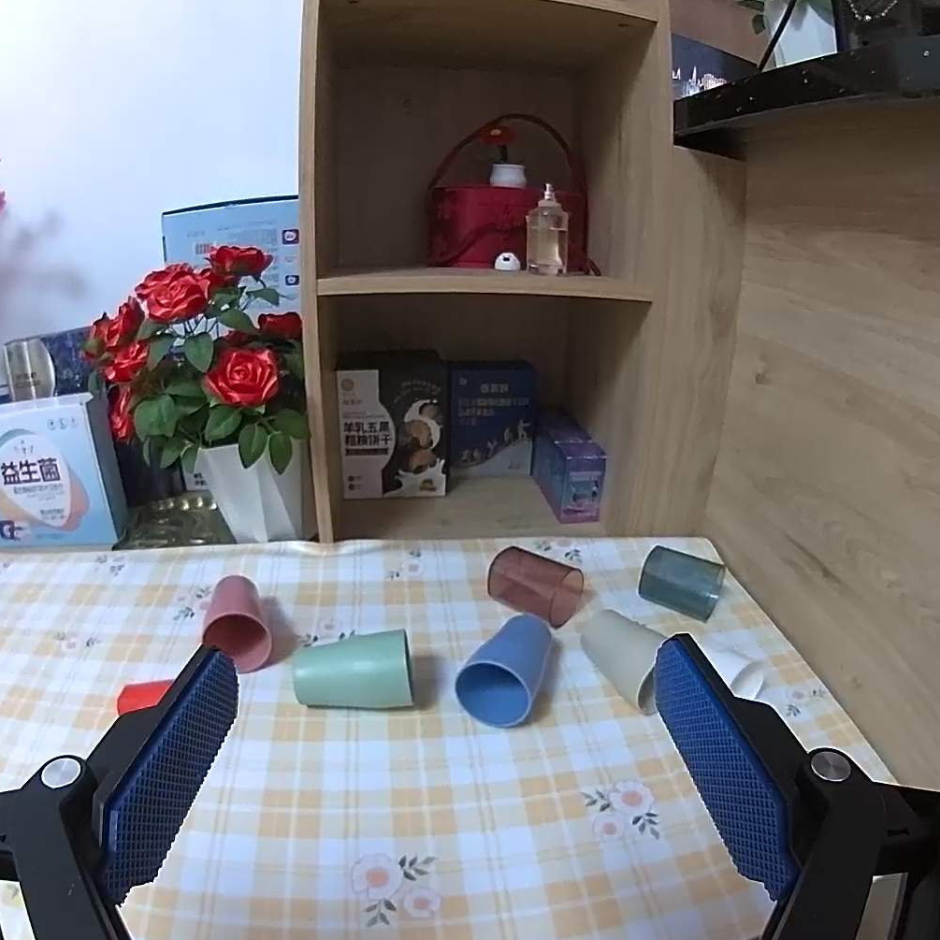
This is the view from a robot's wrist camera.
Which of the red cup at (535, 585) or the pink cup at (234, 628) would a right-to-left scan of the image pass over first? The red cup
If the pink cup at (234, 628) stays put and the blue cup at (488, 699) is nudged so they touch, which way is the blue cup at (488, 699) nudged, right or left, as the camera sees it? Left
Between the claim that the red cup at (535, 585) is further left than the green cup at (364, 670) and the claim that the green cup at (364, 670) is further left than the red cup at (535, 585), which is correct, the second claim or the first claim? The second claim
